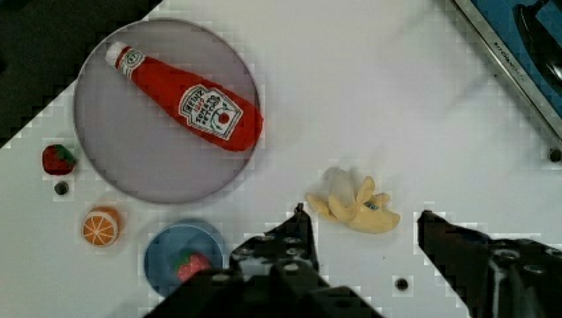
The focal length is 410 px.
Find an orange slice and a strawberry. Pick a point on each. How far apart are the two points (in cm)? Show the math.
Orange slice: at (100, 225), depth ≈ 55.6 cm
Strawberry: at (58, 162), depth ≈ 54.8 cm
Offset across the image ≈ 10.0 cm
Depth offset = 55.6 − 54.8 = 0.8 cm
Total distance = √(offset across the image² + depth offset²) = √(10.0² + 0.8²) = 10.0 cm
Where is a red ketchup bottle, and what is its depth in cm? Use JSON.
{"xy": [219, 115], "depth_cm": 51.7}
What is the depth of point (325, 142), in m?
0.573
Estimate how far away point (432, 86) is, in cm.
57.0
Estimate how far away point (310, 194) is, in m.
0.570
